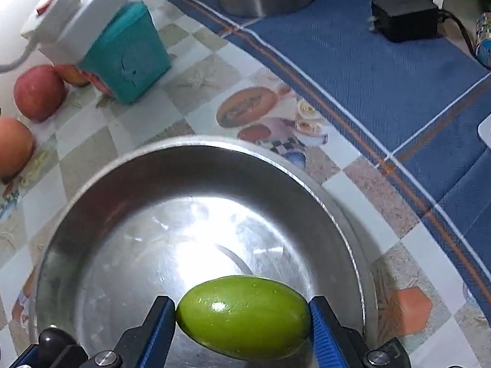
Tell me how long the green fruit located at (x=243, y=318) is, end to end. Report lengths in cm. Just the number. 5.5
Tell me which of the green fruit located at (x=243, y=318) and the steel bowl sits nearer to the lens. green fruit
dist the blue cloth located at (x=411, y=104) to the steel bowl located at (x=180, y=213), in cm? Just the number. 20.8
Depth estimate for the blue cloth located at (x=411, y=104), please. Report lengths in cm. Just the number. 19.5
